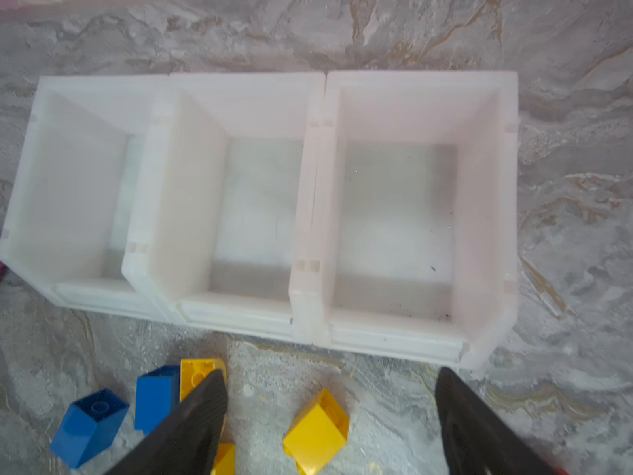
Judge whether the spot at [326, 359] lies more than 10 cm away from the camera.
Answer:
yes
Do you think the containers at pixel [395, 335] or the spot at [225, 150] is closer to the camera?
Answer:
the containers at pixel [395, 335]
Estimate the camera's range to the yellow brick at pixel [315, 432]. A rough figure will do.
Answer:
20 cm
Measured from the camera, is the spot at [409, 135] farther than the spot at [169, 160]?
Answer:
yes
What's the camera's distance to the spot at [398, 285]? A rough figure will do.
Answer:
23 cm
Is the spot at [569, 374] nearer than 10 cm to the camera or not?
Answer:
no
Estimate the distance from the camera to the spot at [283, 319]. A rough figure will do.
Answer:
20 cm
